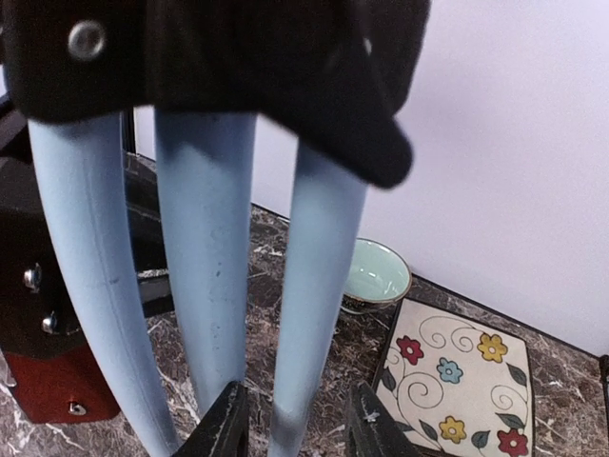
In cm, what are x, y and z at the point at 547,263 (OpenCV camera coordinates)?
(38.2, 5.1, 39.1)

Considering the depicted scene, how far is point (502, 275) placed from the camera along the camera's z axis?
43.9cm

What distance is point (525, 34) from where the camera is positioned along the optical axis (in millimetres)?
291

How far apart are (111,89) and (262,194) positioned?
59.2 cm

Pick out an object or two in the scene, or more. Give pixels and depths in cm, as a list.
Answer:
- flower-patterned tile [457, 390]: 31.4 cm

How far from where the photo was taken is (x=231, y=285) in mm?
68

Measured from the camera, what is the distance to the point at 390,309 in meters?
0.43

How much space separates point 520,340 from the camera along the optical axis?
1.232ft

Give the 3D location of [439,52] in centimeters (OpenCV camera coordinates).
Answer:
(19.2, -23.6, 36.4)

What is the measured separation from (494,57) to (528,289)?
351mm

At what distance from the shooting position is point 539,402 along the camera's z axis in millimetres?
304

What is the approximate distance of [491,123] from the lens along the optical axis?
0.37 m

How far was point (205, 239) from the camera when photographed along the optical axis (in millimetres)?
60

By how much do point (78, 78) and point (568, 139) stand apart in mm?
491

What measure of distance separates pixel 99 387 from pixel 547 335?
62.8 cm

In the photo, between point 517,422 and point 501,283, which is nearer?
point 517,422

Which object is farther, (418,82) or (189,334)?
(418,82)

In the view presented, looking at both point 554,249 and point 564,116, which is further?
point 554,249
